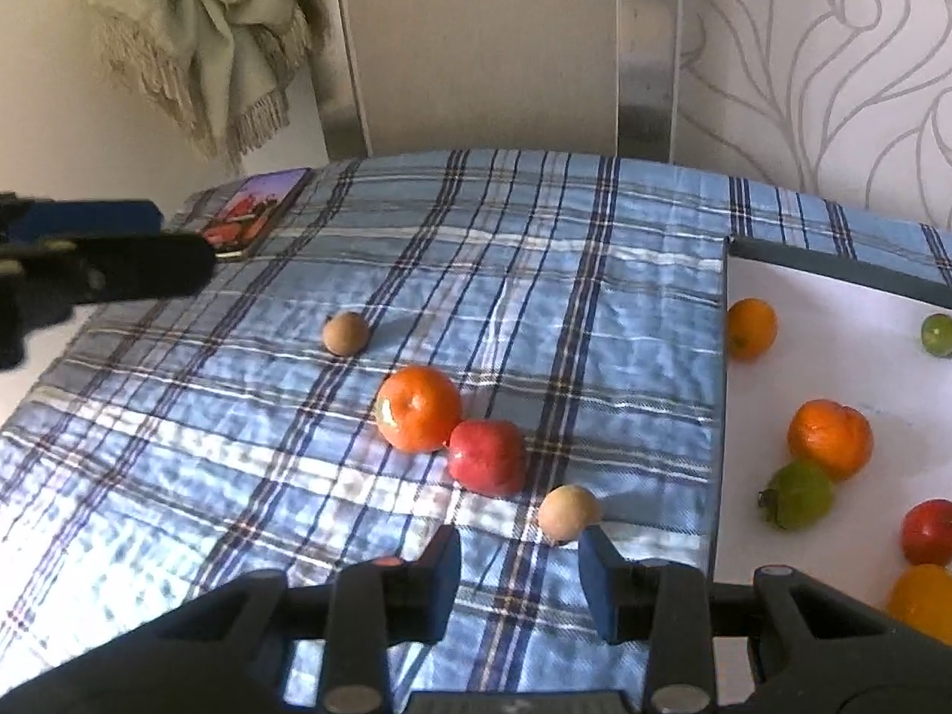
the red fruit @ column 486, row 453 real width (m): 0.031
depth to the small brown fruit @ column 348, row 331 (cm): 29.8
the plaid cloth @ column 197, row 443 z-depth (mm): 265
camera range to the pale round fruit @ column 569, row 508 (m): 0.211
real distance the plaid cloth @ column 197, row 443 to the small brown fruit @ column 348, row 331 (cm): 10.5
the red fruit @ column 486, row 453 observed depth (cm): 21.9
